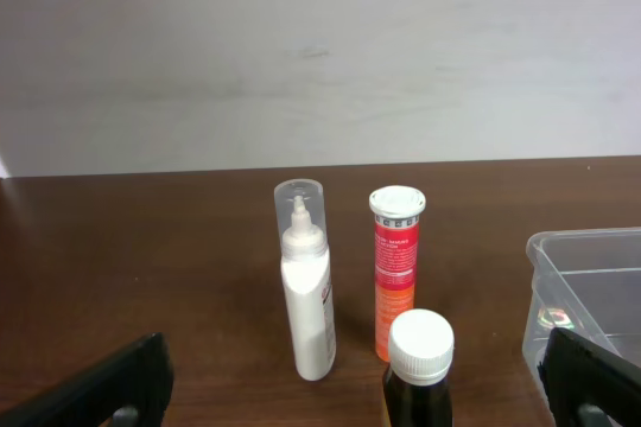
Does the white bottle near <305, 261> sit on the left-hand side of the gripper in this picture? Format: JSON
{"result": true}
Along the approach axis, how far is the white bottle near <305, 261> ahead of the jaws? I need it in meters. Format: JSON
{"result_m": 0.134}
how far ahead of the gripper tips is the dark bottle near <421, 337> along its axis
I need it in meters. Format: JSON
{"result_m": 0.062}
